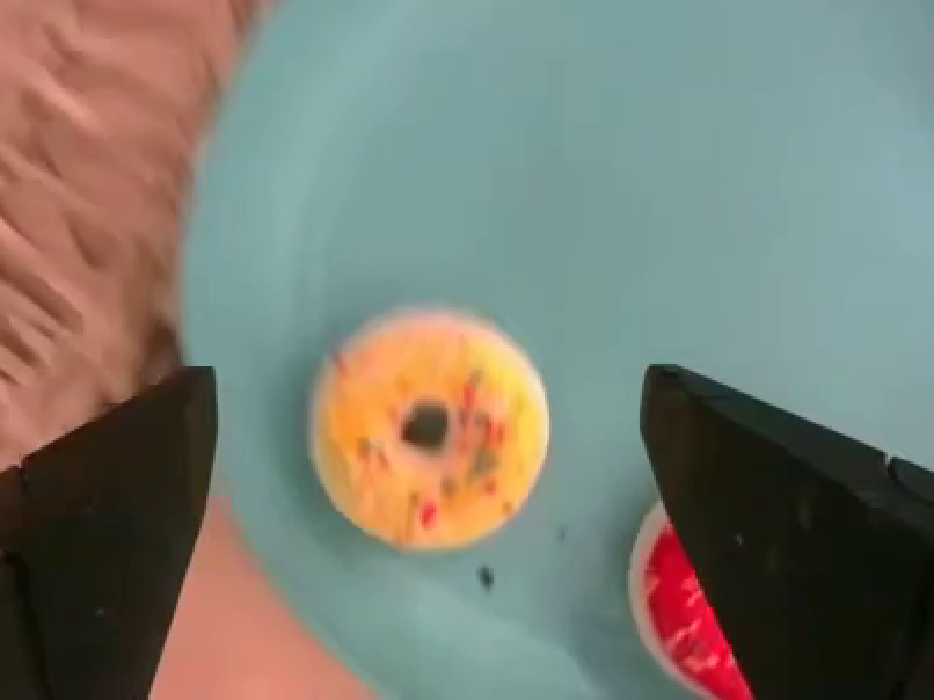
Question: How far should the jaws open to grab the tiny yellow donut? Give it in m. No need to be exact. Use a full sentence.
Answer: Side to side, the width of the tiny yellow donut is about 0.05 m.

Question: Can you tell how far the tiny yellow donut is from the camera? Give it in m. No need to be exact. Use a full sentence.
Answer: In this image, the depth of the tiny yellow donut is roughly 0.15 m.

